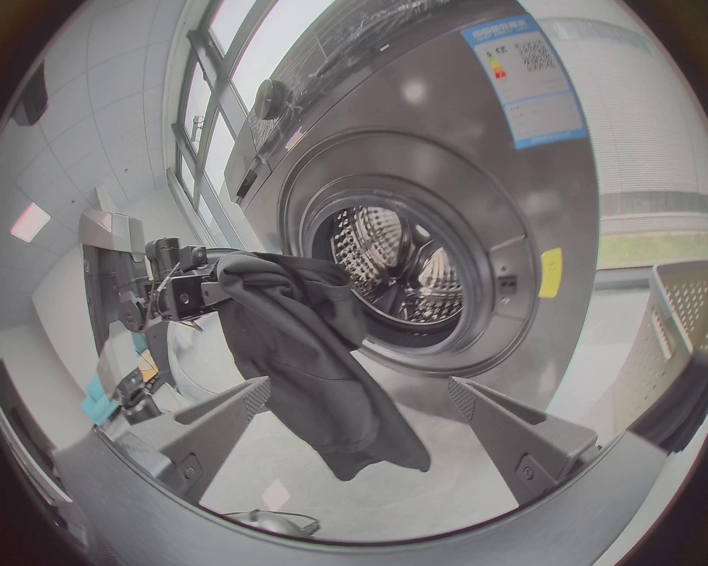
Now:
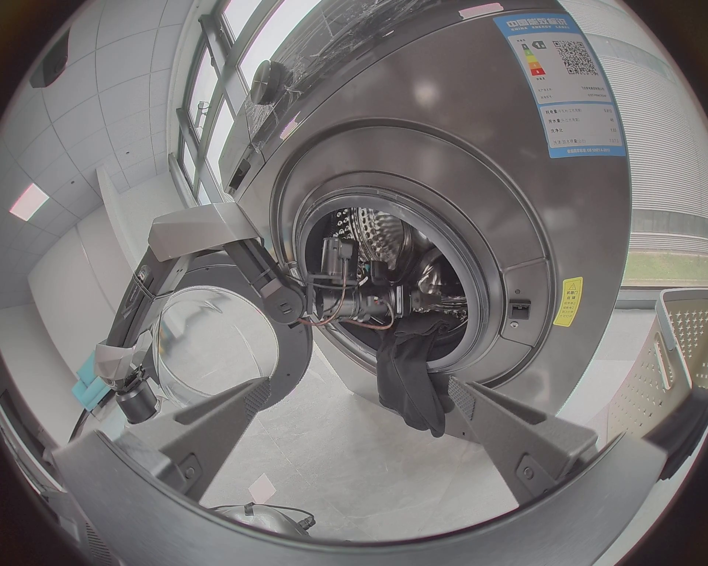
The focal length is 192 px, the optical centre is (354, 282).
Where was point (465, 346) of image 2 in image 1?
[462, 326]
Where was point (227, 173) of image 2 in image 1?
[233, 183]
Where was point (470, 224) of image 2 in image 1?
[456, 213]
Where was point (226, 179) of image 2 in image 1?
[232, 189]
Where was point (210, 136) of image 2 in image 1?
[207, 149]
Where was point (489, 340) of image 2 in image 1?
[484, 318]
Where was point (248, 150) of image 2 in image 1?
[254, 161]
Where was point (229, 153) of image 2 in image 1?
[235, 165]
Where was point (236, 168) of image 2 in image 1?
[242, 178]
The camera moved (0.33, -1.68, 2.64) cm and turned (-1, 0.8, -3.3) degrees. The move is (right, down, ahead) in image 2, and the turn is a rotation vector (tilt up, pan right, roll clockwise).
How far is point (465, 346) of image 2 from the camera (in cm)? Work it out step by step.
Same point in image 1: (462, 326)
Lens distortion: too large to triangulate
Depth by eye ~ 22.3 cm
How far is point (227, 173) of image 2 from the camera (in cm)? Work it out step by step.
Same point in image 1: (233, 183)
Lens distortion: too large to triangulate
Depth by eye ~ 31.8 cm
